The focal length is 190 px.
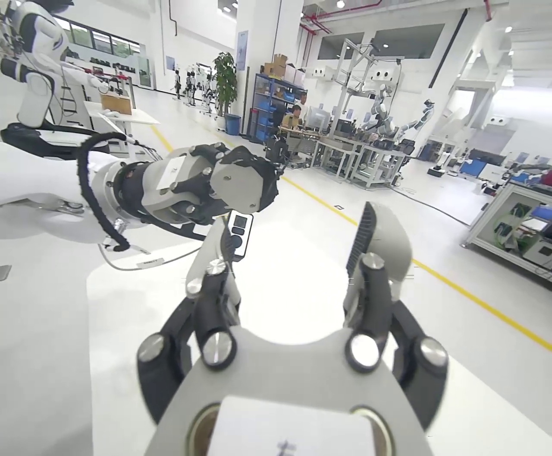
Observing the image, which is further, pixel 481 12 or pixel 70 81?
pixel 481 12

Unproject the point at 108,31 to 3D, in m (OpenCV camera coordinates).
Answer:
(-4.586, -4.540, 4.758)

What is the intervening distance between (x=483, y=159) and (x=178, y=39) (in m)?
9.320

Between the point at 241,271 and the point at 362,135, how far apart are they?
4316mm

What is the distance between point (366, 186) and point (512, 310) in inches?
103.21

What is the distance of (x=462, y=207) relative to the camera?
4215 millimetres

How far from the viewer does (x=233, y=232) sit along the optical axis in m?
0.257

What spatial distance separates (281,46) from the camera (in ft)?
14.462

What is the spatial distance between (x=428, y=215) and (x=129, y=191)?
424.9 centimetres

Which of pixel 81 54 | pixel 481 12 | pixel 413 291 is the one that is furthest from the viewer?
pixel 81 54

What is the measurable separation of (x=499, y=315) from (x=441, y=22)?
640.5cm

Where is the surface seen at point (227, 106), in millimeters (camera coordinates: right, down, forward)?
(-1745, -2872, 5169)

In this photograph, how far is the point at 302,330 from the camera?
0.441 m

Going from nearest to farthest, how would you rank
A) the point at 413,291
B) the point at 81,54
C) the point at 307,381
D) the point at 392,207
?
the point at 307,381 < the point at 413,291 < the point at 392,207 < the point at 81,54

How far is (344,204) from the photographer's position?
3.041 meters

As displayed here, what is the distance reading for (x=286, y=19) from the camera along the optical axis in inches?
165.52

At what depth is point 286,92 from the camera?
4.594 metres

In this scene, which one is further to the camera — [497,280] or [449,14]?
[449,14]

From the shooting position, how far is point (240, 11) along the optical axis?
4.133 metres

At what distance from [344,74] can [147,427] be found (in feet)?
17.169

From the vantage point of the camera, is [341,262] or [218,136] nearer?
[341,262]

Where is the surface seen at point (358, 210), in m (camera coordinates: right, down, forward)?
(1.005, -0.050, 2.943)

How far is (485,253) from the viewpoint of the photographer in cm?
269.5
